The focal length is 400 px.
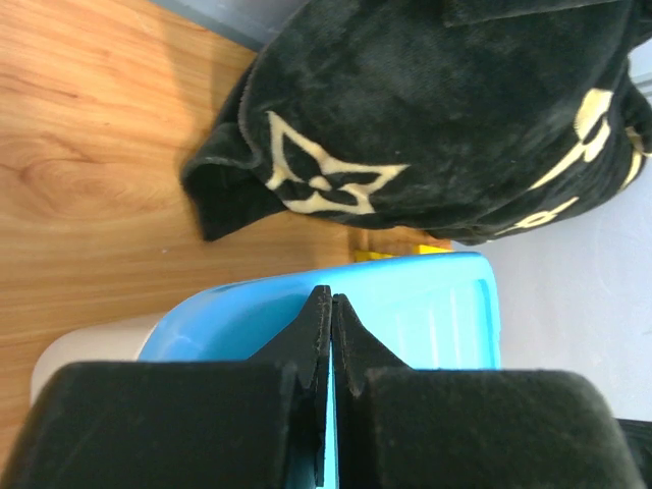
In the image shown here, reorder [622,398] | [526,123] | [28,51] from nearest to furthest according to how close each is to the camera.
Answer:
[28,51], [526,123], [622,398]

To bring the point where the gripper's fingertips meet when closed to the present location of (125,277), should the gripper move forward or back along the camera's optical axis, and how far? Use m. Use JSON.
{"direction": "forward", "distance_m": 0.136}

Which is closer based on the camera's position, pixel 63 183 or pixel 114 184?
pixel 63 183

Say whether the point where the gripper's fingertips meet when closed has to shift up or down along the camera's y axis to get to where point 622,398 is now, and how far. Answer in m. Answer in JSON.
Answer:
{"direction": "down", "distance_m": 0.243}

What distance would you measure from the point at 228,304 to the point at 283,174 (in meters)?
0.262

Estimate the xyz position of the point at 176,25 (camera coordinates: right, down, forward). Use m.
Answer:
(-0.133, -0.190, 0.336)

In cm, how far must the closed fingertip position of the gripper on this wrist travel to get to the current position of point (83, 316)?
20.1

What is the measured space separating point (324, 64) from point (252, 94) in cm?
6.1

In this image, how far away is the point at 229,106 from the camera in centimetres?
35.0

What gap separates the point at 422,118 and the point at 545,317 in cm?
61.4

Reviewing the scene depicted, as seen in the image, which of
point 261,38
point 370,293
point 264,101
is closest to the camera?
point 370,293

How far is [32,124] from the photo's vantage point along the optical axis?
0.813ft

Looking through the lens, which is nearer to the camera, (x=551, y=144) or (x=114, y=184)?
(x=114, y=184)

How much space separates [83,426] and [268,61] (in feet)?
0.996

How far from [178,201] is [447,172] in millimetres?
226

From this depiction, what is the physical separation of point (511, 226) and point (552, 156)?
0.213m

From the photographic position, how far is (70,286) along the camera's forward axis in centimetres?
25.7

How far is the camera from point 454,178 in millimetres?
349

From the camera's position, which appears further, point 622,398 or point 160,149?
point 622,398

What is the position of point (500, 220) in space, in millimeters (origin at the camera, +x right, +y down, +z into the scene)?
(186, -30, 438)

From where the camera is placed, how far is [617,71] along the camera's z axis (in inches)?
11.77

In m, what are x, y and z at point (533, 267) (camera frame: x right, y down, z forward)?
(0.388, 0.037, 0.762)

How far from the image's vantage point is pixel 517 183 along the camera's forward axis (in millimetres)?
365

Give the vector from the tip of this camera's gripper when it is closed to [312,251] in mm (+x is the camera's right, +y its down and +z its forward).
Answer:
(-22, -15, 301)

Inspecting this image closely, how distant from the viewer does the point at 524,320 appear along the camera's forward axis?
0.778 meters

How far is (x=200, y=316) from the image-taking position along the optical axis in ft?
0.408

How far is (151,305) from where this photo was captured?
0.979 ft
